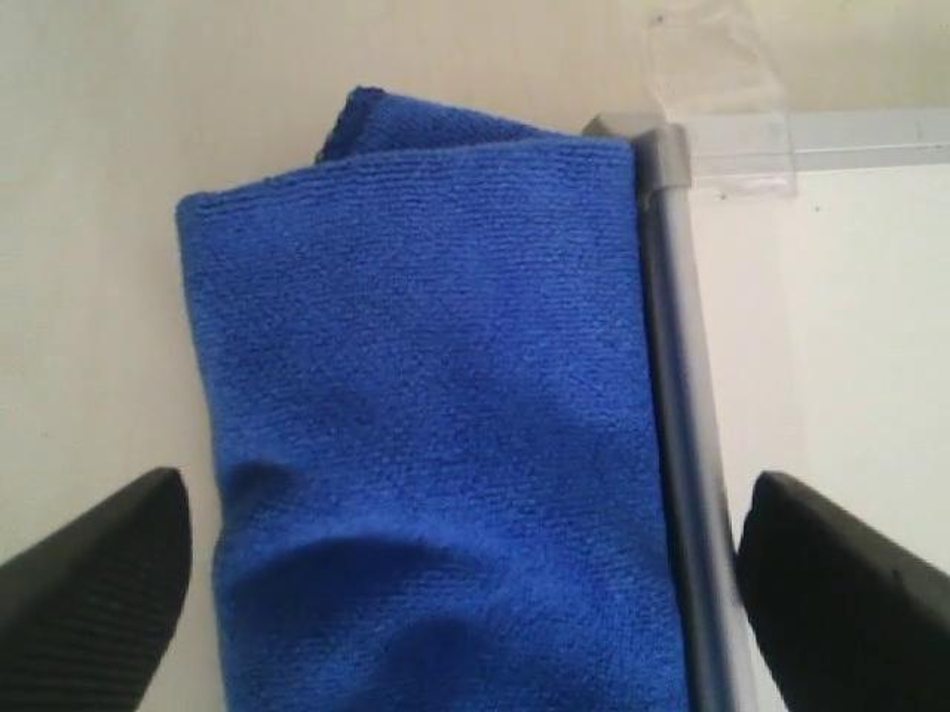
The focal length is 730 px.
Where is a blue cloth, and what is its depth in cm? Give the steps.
Location: (417, 303)
Endpoints: (214, 431), (650, 387)
Apparent size = √((650 - 214)² + (431 - 387)²) = 438 px
Physical size ≈ 7.2 cm
Distance from the camera = focal length · physical size / apparent size = 730 · 7.2 / 438 = 12.0 cm
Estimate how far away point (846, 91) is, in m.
0.166
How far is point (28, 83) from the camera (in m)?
0.142
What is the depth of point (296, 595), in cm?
11.5
